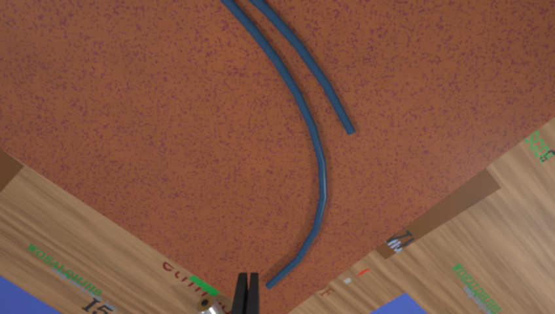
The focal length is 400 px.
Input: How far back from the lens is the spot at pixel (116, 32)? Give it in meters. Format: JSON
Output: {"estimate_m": 0.191}
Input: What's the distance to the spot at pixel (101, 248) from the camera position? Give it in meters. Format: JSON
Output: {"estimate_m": 0.254}
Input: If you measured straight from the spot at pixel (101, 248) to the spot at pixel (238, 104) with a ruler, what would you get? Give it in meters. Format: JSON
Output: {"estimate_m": 0.135}
